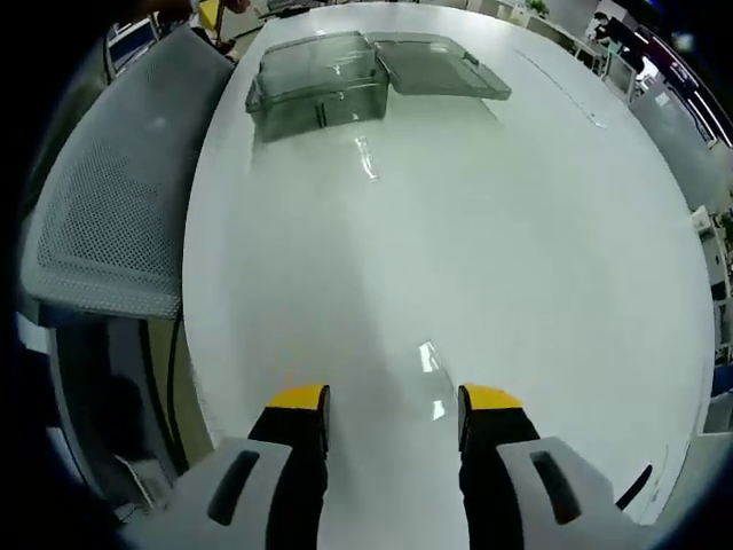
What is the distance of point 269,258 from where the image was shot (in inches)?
5.69

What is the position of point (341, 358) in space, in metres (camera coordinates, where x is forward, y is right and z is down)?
(0.131, -0.025, 0.045)

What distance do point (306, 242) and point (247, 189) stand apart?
7.4 centimetres

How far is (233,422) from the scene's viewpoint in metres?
0.115

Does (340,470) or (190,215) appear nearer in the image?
(340,470)

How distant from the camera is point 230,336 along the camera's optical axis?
0.130 metres

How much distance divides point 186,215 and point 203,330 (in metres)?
0.105

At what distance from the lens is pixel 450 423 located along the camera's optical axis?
0.123 m

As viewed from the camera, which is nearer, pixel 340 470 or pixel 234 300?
pixel 340 470

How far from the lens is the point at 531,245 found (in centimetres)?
15.6

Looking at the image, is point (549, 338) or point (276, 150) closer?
point (549, 338)

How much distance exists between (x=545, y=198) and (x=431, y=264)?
129mm

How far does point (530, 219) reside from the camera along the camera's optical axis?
0.531 feet

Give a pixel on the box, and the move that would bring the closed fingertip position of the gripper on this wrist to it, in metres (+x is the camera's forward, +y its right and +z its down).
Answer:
(318,86), offset (0.002, -0.060, -0.195)

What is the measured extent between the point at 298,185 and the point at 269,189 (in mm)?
23

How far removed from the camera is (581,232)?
16.4cm

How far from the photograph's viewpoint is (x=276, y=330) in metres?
0.133

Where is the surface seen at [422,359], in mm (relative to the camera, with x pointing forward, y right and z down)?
(133, 21, 46)

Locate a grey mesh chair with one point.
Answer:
[109,195]
